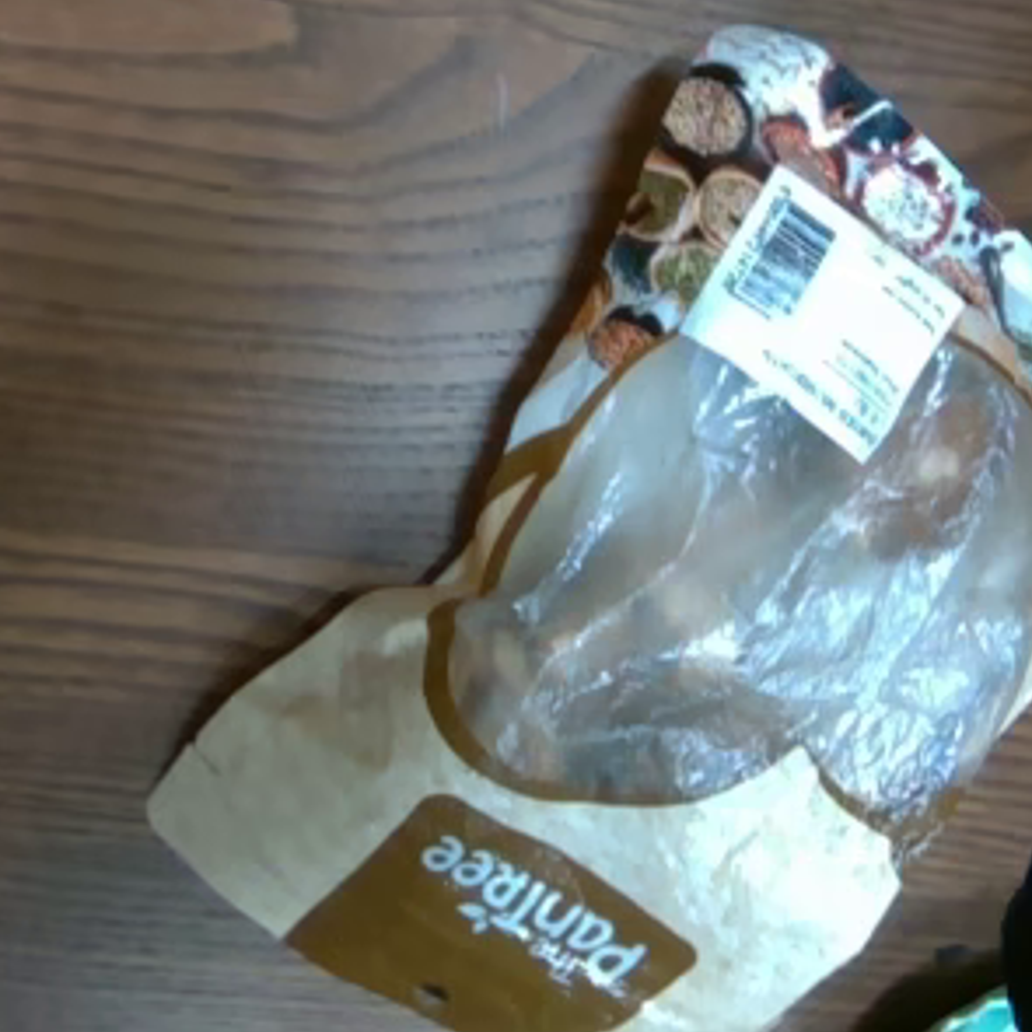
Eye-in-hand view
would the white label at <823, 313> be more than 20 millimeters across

yes

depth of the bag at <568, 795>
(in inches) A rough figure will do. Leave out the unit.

9

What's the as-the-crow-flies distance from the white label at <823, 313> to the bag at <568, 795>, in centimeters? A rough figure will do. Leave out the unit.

11

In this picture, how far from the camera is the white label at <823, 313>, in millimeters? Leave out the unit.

216

